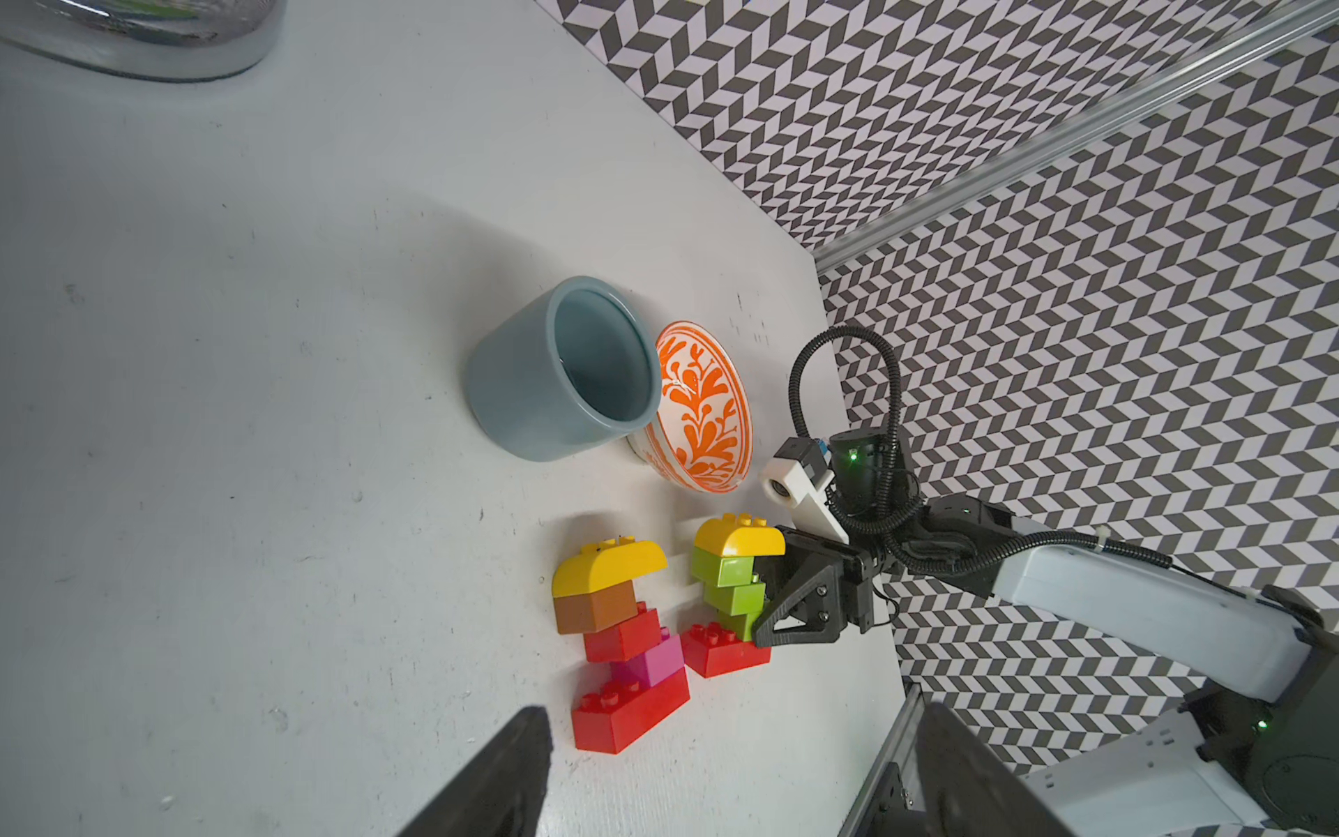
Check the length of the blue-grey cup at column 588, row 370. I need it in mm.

The actual length of the blue-grey cup at column 588, row 370 is close to 102 millimetres.

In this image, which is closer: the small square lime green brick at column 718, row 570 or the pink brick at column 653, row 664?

The small square lime green brick at column 718, row 570 and the pink brick at column 653, row 664 differ in depth, and the closer of them is the pink brick.

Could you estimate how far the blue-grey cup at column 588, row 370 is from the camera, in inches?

In this image, the depth of the blue-grey cup at column 588, row 370 is roughly 11 inches.

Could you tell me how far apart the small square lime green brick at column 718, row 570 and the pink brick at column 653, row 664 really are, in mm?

Measured in 3D, the distance from the small square lime green brick at column 718, row 570 to the pink brick at column 653, row 664 is 72 millimetres.

